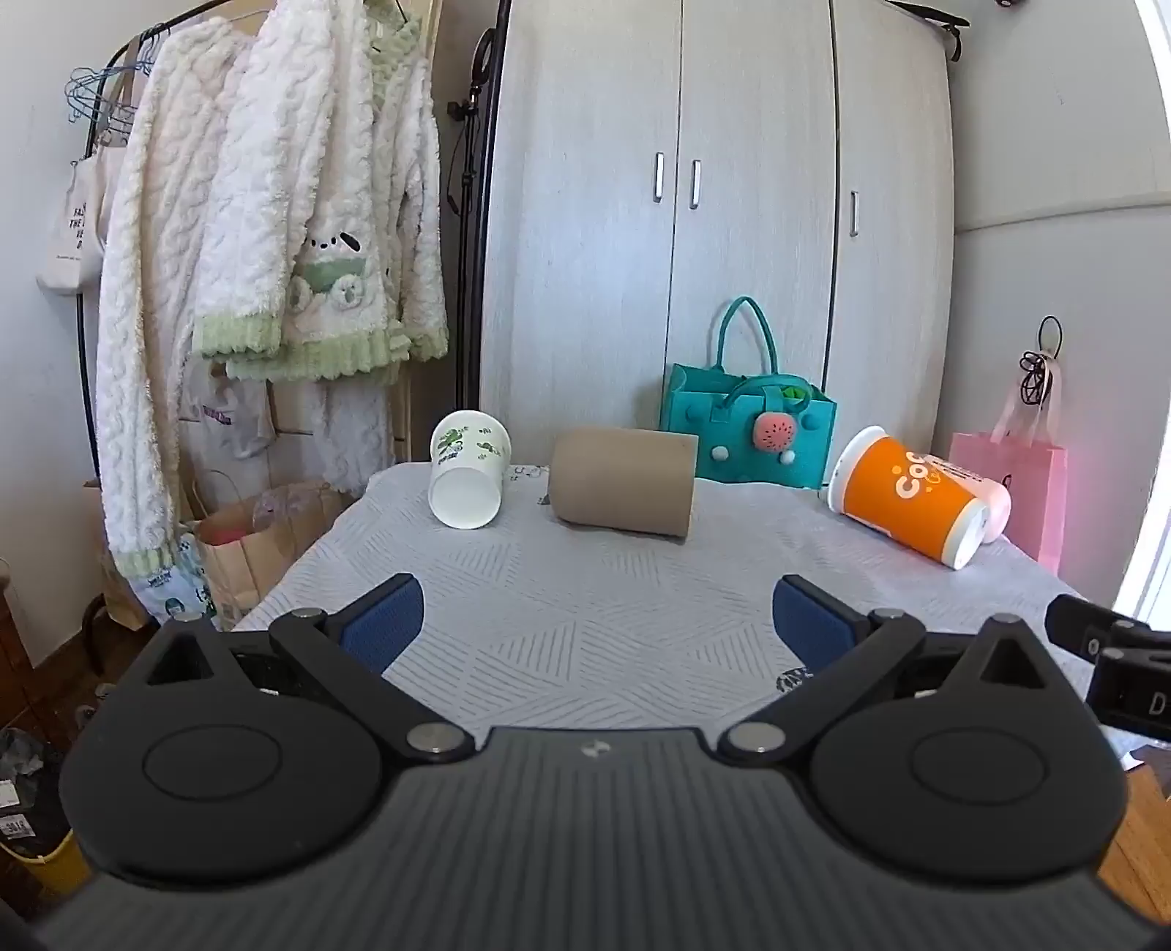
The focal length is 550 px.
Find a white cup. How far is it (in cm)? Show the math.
Location: (469, 444)
Edge pixels: (432, 468), (504, 471)
Span in the image = sqrt((504 - 432)^2 + (471 - 468)^2) = 72 px
Actual span: about 5.2 cm
Depth = focal length * actual span / span in the image = 550 * 5.2 / 72 = 39.7 cm
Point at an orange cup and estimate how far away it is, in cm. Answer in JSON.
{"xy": [880, 483], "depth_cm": 41.0}
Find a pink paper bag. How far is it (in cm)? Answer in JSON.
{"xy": [1030, 467], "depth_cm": 73.8}
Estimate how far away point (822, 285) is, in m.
1.019
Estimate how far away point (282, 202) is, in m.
0.506
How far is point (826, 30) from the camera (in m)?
0.849
